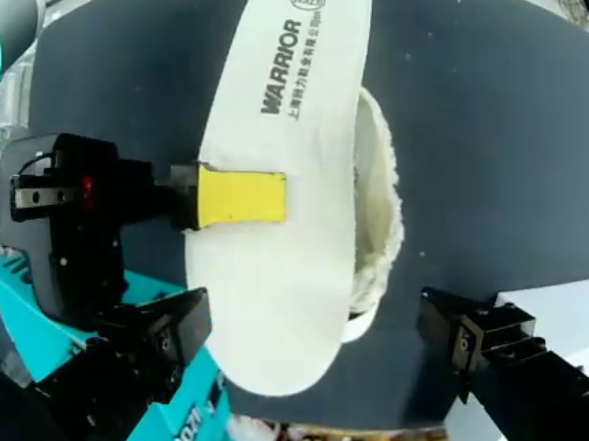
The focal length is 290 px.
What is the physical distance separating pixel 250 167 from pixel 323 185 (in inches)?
1.33

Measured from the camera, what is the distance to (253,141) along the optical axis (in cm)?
12.7

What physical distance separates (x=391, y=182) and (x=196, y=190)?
148 millimetres

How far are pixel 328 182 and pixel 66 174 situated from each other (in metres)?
0.12

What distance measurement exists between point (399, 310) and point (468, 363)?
0.900 feet

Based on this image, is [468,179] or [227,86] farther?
[468,179]

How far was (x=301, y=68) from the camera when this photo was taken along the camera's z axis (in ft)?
0.40

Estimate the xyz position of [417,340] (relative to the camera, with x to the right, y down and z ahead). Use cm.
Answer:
(15.6, 16.1, 33.0)

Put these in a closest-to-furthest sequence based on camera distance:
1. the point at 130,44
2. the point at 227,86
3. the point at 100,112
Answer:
the point at 227,86 → the point at 130,44 → the point at 100,112

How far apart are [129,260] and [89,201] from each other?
0.29 meters

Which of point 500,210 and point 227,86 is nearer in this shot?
point 227,86

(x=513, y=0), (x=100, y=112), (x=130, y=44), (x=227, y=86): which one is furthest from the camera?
(x=100, y=112)

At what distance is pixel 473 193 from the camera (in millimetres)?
266

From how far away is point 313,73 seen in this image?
0.12 m

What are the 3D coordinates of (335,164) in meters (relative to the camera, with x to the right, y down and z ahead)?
(0.018, -0.025, 0.126)

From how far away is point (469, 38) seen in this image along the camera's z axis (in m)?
0.22

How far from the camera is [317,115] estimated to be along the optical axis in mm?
124

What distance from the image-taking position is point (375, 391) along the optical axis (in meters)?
0.37

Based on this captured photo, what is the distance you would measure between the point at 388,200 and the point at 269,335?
0.12m

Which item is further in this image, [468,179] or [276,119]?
[468,179]

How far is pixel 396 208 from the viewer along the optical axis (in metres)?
0.19

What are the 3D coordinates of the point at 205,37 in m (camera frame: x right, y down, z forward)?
(-0.102, -0.198, 0.261)

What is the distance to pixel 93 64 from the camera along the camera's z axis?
29.0 centimetres
